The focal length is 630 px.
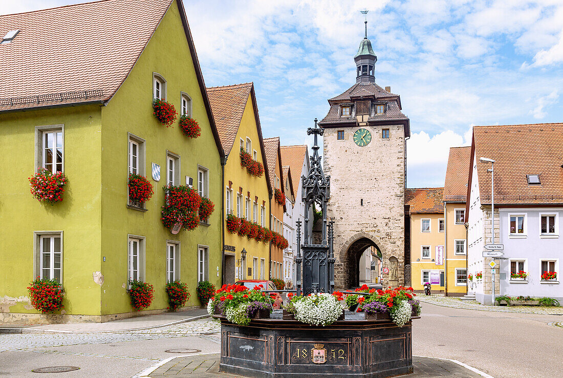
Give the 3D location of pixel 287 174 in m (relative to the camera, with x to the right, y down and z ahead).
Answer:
(0.45, -1.11, 48.22)

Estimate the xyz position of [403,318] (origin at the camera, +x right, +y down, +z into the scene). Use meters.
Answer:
(1.75, 1.86, 9.07)

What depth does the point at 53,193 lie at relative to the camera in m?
17.1

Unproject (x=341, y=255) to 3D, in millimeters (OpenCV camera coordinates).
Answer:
(5543, 6161, 58719)

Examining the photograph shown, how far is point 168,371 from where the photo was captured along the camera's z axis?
9156 mm

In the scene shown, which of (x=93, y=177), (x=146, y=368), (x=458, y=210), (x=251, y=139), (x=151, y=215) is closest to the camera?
(x=146, y=368)

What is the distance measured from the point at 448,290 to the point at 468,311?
20.4 m

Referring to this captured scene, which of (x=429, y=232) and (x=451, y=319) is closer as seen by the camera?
(x=451, y=319)

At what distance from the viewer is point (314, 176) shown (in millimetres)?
10852

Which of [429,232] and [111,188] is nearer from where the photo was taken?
[111,188]

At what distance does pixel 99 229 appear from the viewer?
55.8 ft

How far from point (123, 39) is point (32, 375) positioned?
45.0 ft

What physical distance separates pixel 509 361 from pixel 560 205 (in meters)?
24.8

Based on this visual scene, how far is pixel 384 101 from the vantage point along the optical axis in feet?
194

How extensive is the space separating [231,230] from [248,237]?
3861mm

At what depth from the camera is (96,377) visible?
8984 millimetres

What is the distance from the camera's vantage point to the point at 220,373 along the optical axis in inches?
362

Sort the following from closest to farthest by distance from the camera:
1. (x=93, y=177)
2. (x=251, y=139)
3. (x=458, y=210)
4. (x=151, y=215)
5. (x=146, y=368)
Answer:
(x=146, y=368) < (x=93, y=177) < (x=151, y=215) < (x=251, y=139) < (x=458, y=210)

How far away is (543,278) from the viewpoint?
33375 millimetres

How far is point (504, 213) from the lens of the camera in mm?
34094

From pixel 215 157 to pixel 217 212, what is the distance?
2.35 meters

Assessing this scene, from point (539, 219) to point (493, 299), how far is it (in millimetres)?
4963
